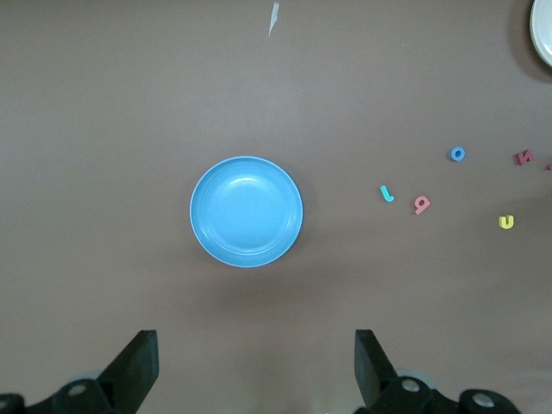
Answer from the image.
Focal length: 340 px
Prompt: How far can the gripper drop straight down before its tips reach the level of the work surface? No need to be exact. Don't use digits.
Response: four hundred fifty millimetres

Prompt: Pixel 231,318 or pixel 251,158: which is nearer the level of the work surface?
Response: pixel 231,318

